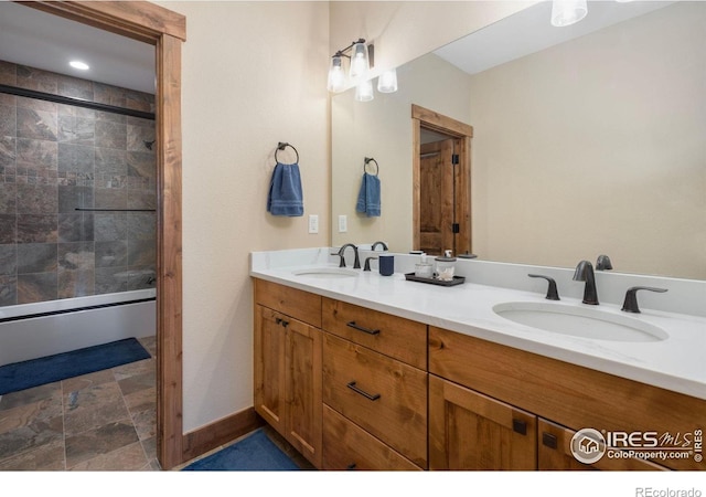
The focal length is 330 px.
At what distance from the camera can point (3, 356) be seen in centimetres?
257

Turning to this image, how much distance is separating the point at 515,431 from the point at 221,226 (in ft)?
4.98

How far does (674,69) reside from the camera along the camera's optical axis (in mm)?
1023

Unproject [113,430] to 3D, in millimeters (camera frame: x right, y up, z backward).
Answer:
(-1312, -992, -1830)

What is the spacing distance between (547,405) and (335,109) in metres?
1.96

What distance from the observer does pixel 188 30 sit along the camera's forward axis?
1.60 metres

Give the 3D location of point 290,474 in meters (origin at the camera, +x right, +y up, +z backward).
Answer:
(-0.14, -0.52, -0.77)

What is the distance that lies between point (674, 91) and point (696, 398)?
0.95 metres

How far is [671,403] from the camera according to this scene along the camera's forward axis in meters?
0.60

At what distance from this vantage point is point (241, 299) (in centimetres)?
183

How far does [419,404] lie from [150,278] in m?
3.52

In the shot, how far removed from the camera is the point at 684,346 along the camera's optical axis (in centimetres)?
73

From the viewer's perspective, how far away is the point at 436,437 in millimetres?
960

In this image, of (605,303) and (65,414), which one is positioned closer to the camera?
(605,303)

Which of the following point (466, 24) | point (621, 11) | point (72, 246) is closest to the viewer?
point (621, 11)

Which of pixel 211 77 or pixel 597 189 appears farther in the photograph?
pixel 211 77

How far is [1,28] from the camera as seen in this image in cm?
230

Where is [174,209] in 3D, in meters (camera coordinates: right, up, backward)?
(-0.83, 0.18, -1.55)

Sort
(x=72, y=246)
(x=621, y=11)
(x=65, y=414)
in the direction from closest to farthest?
(x=621, y=11), (x=65, y=414), (x=72, y=246)

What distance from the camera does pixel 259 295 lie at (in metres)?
1.82

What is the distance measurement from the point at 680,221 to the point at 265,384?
72.4 inches

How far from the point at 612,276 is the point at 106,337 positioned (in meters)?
3.78
